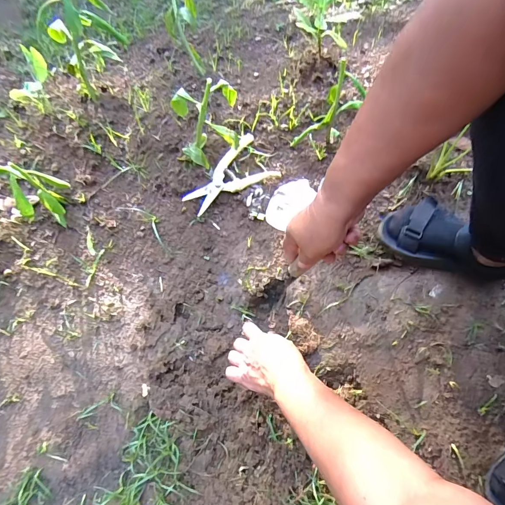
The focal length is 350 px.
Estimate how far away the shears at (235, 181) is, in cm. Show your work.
Opposite edges: (182, 201), (280, 172)
Physical span across the line of sight: about 19.3 cm
Apparent span = sqrt((280 - 182)^2 + (201 - 172)^2) = 102 px
Distance = focal length * physical span / apparent span = 350 * 19.3 / 102 = 66.2 cm
